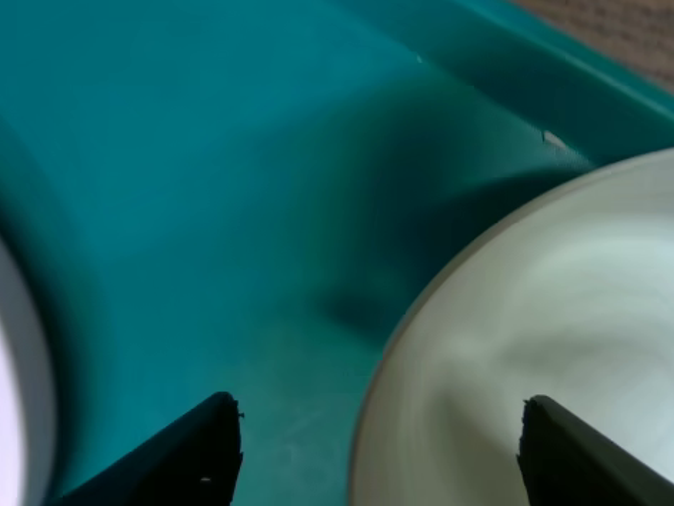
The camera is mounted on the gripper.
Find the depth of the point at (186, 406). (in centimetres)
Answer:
14.7 cm
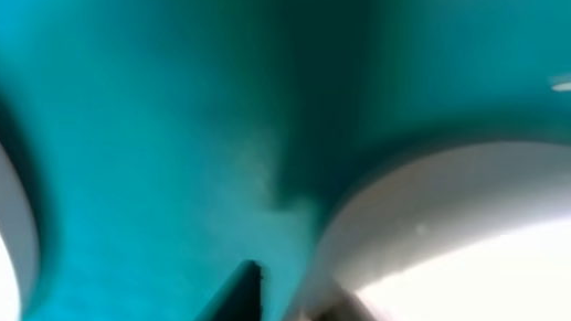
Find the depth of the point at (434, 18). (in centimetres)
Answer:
8.1 cm
